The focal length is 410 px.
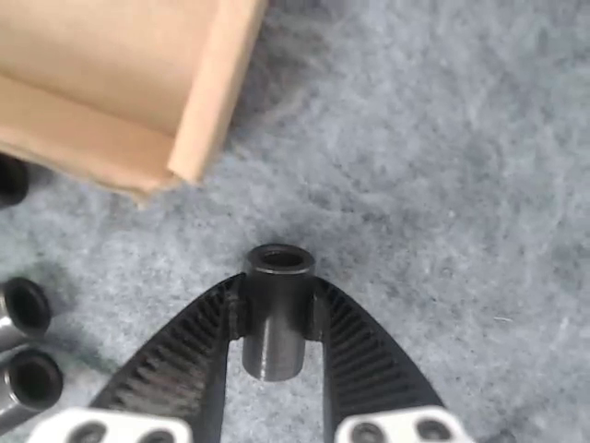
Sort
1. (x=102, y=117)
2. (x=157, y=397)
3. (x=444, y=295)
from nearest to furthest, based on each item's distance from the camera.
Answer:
(x=157, y=397) → (x=102, y=117) → (x=444, y=295)

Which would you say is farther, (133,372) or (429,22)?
(429,22)

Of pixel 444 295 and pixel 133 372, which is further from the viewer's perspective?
pixel 444 295

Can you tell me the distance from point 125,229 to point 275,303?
0.156ft

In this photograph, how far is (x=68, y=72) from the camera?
0.106 meters

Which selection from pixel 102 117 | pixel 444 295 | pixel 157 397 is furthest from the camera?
pixel 444 295

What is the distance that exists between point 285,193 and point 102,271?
5.7 cm

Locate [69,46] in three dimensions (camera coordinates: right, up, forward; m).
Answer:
(-0.059, 0.044, 0.105)

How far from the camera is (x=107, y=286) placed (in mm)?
121

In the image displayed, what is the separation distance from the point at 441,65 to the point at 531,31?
0.025m

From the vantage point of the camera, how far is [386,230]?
0.396 ft

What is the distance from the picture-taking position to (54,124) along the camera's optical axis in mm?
79

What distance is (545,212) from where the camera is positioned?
0.121m

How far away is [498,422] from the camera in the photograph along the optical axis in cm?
13.8

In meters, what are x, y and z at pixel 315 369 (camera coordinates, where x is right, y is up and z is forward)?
(0.003, -0.046, 0.131)

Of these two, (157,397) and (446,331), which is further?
(446,331)

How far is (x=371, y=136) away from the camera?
11.4 centimetres

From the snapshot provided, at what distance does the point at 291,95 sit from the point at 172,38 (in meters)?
0.033

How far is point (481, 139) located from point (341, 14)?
5.1 cm

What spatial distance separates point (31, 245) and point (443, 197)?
0.384ft

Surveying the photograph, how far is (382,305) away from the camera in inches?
4.98

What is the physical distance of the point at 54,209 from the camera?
0.377 feet

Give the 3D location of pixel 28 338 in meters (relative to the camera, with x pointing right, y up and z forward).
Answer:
(-0.073, -0.031, 0.110)
